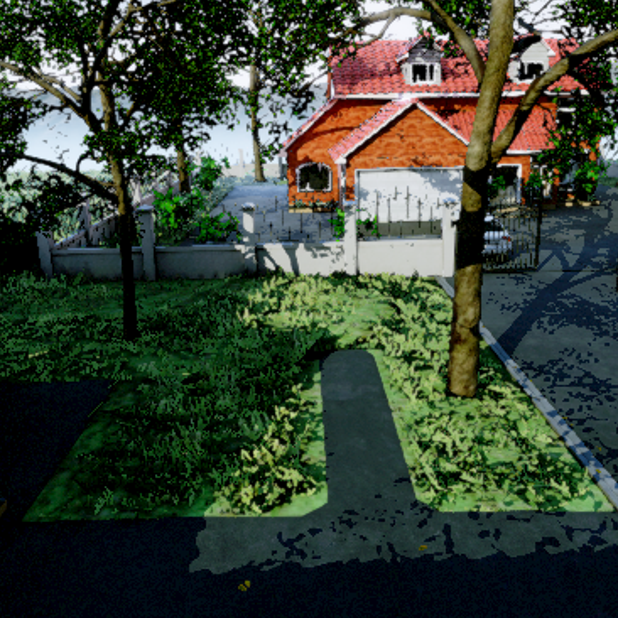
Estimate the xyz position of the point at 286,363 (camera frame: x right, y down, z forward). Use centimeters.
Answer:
(-47, 111, 1181)

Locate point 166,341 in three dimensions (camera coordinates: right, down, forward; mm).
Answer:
(-3301, 691, 12896)

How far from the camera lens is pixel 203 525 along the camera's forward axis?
24.5 feet

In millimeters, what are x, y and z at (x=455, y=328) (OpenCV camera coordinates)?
(2767, 317, 10169)

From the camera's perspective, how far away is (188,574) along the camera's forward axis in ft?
22.1

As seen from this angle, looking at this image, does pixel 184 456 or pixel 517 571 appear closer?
pixel 517 571

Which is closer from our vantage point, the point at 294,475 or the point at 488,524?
the point at 488,524

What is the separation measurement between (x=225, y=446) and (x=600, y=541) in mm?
5503

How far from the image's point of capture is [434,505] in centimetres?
778

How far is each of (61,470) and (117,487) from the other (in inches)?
41.7

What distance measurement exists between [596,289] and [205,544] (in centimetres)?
1412

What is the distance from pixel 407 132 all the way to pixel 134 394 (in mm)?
17928

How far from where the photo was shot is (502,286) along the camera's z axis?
1691 centimetres

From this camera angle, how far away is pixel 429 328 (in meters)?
13.6

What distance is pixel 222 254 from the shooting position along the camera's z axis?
17868 mm

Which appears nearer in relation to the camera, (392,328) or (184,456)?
(184,456)

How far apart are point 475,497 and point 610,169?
4188 cm

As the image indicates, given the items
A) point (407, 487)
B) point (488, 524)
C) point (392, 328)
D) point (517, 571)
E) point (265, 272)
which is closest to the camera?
point (517, 571)

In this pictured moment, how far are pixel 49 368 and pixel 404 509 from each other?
314 inches

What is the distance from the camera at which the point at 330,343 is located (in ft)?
42.6

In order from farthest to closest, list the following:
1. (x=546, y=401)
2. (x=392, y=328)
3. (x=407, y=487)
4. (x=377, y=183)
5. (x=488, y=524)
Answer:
(x=377, y=183), (x=392, y=328), (x=546, y=401), (x=407, y=487), (x=488, y=524)

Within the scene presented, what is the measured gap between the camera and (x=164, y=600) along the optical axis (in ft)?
21.1

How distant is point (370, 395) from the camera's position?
10.6m
